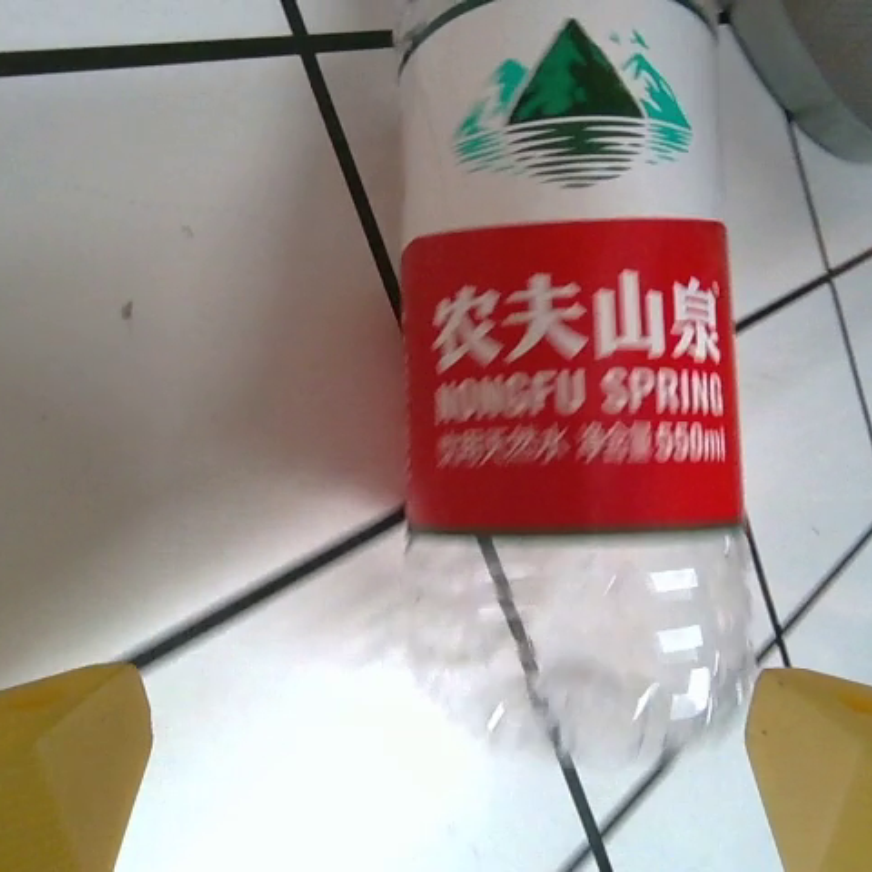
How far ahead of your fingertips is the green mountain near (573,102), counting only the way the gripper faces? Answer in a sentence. Depth-wise, along the approach, the green mountain near (573,102) lies in front of the fingers by 56 mm.
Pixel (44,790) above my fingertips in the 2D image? No.
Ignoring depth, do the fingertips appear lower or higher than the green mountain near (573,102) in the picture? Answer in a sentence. In the picture, the fingertips appear lower than the green mountain near (573,102).
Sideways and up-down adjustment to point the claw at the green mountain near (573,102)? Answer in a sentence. Centering the claw on the green mountain near (573,102) means moving it 20 mm to the right and 70 mm up.
